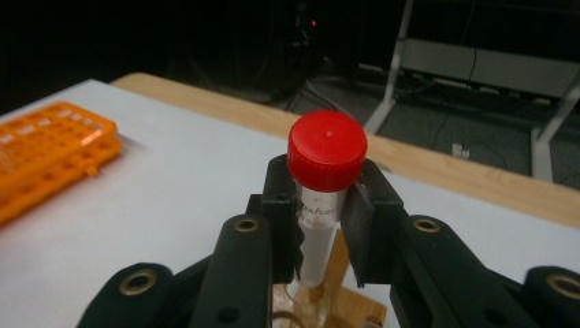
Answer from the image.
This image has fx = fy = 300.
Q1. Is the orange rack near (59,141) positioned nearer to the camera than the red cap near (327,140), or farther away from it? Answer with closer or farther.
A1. farther

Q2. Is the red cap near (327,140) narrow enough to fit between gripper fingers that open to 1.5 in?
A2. yep

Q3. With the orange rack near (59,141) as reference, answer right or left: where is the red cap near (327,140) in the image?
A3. right

